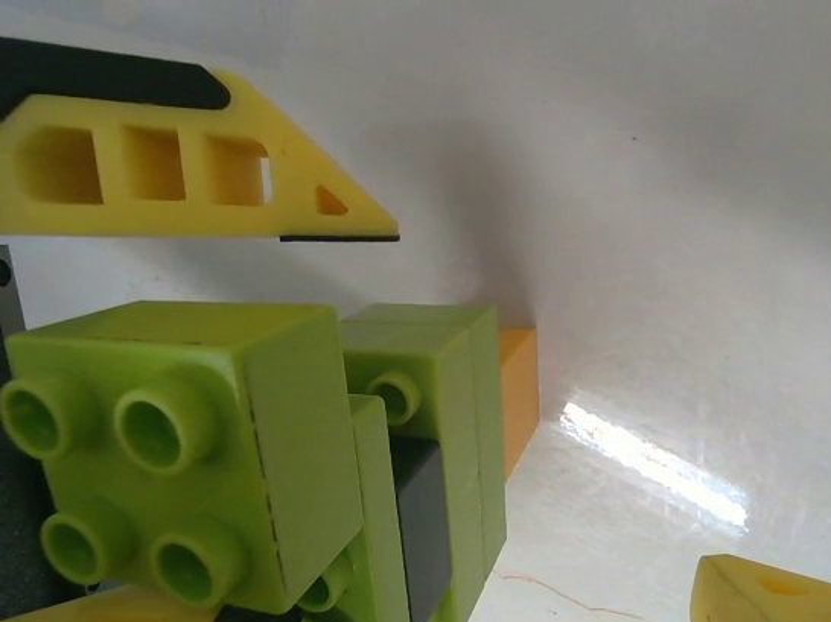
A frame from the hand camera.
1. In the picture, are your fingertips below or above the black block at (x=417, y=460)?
below
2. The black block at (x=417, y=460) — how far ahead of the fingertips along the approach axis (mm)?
16 mm
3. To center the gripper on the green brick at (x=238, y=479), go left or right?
left
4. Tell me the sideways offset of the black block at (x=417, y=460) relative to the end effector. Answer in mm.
left 13 mm
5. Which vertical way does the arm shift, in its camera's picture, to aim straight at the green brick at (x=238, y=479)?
up
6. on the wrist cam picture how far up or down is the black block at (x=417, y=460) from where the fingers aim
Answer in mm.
up 11 mm
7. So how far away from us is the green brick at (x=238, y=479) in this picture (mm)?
61 mm
